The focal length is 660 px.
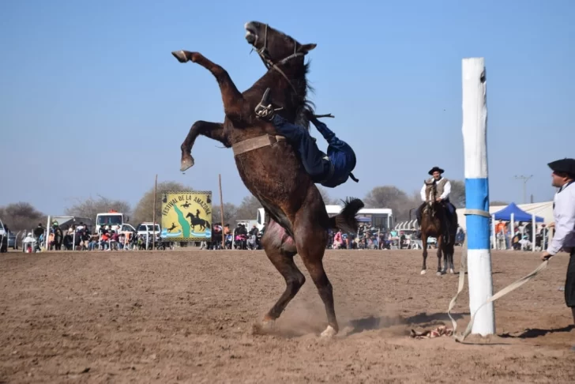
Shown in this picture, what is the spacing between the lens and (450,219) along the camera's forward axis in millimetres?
16594

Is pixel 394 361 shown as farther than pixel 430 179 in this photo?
No

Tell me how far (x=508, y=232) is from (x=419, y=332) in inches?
1284

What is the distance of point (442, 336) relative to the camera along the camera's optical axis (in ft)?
20.5

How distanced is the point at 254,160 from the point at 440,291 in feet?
19.6

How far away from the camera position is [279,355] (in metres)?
5.27

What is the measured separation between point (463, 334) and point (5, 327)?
450 centimetres

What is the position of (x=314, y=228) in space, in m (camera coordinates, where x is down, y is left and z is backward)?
(0.37, -0.28, -6.66)

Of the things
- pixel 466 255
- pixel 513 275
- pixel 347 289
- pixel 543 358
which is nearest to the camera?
pixel 543 358

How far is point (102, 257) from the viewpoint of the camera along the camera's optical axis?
72.2 ft

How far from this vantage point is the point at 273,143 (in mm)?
6582

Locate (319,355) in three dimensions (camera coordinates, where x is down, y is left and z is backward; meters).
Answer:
(1.32, -0.26, -5.30)

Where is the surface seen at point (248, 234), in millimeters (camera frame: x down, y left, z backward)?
(2478, 2293, -38469)

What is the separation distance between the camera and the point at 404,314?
8.24 meters

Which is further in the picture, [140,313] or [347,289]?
[347,289]

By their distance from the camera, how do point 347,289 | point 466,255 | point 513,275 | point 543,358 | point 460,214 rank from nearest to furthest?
point 543,358 < point 466,255 < point 347,289 < point 513,275 < point 460,214

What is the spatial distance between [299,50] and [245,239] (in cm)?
3162

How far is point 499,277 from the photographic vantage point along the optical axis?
13672 millimetres

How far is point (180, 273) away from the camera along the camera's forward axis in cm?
1457

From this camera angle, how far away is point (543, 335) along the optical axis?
6.27m

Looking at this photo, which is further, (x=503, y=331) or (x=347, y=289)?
(x=347, y=289)

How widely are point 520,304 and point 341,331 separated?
340 cm

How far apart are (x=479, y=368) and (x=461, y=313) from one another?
139 inches
